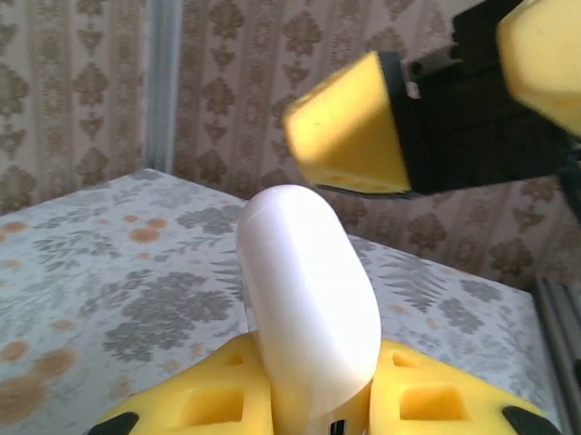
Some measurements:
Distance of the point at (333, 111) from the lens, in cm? Roughly 14.5 centimeters.
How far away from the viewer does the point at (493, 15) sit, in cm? About 14.7 centimeters.
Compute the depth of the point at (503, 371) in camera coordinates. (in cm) Somewhere near 45.2 centimeters.
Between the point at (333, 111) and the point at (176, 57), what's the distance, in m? Best guess: 0.723 meters.
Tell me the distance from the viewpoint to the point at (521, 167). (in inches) It's roughly 6.0 inches from the lens.
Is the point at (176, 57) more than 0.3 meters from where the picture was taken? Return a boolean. true
